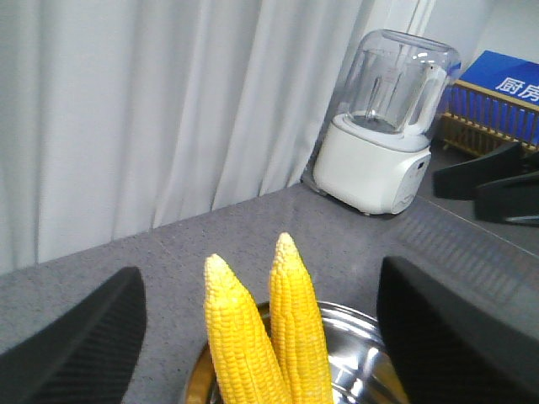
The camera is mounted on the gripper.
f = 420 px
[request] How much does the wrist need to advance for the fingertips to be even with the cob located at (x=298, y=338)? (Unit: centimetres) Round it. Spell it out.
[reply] eighteen centimetres
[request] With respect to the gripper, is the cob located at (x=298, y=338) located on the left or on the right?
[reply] right
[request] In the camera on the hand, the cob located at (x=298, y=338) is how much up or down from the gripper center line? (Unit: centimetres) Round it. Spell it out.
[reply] down by eighteen centimetres
